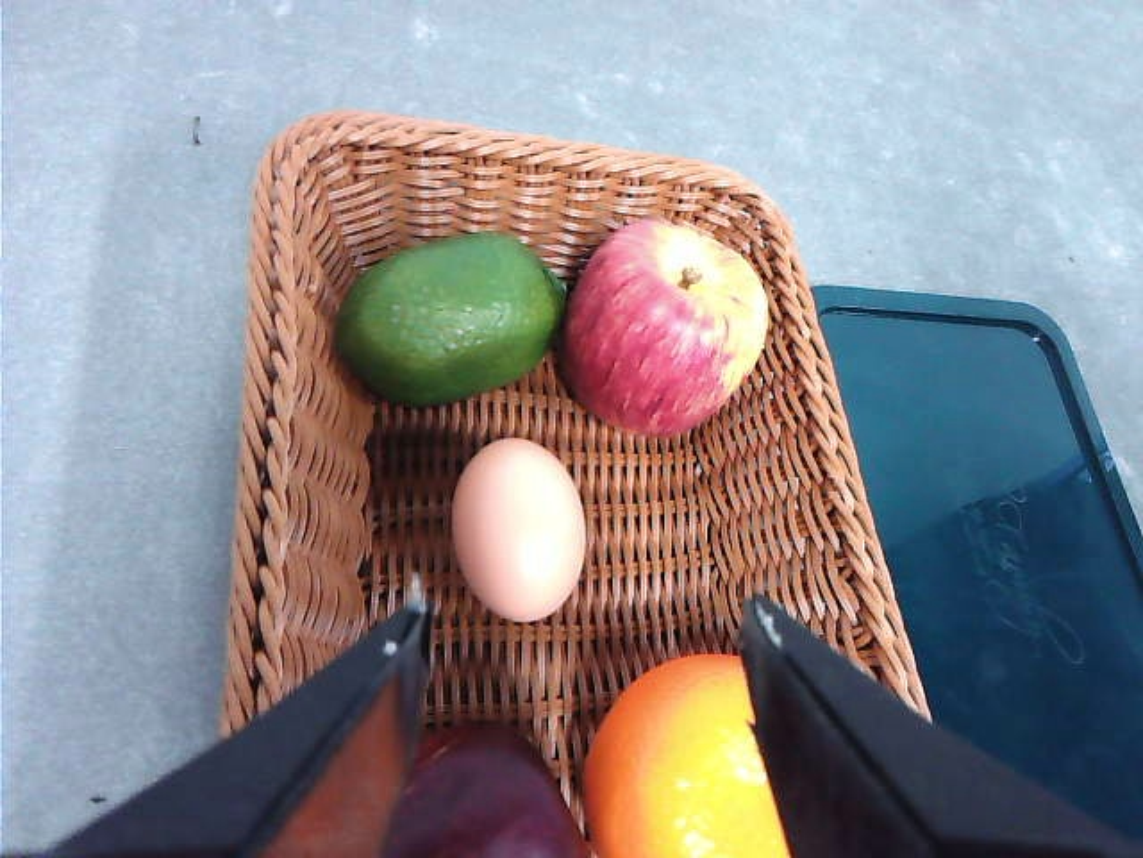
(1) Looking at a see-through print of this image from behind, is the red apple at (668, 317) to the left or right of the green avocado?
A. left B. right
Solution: A
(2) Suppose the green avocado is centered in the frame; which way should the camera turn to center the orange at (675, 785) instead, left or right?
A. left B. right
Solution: B
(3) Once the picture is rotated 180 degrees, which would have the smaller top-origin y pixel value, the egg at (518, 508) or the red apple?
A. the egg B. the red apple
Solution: A
